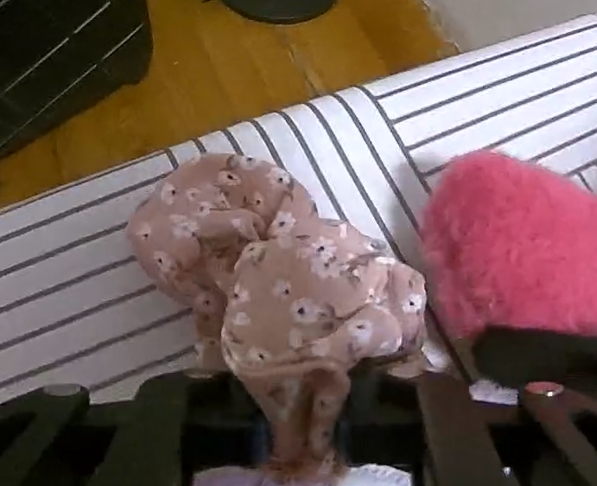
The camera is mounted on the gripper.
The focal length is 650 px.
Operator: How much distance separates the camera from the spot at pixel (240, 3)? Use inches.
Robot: 39.5
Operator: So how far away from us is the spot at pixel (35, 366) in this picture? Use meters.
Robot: 0.168
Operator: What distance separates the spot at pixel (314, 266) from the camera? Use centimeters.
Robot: 13.0
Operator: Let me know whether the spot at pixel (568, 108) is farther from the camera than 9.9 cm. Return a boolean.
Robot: true
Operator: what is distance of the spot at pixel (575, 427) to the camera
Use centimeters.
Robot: 8.9
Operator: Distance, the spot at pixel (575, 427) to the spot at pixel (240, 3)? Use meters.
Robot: 1.017
